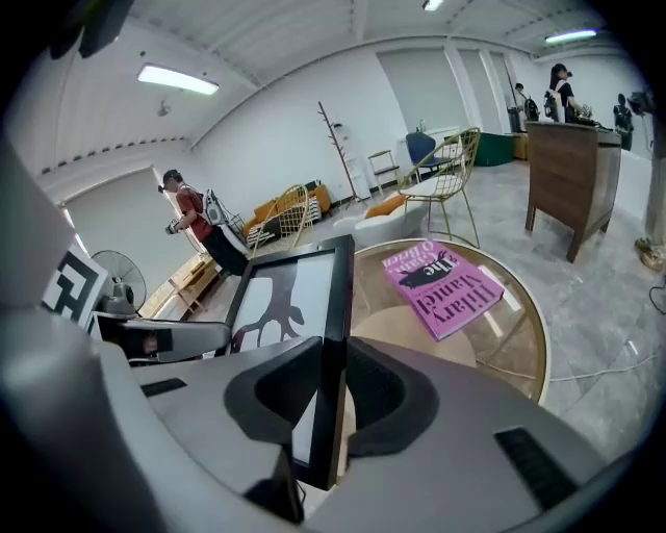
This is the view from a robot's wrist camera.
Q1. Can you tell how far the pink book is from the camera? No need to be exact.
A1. The pink book appears at a camera distance of 0.3 m.

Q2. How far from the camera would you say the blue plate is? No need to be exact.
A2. I can't see the blue plate here.

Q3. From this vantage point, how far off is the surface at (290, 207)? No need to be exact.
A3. The depth of the surface at (290, 207) is 2.6 m.

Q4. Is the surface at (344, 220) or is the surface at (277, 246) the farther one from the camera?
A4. Of the pair the surface at (344, 220) and the surface at (277, 246), the one farther out is the surface at (277, 246).

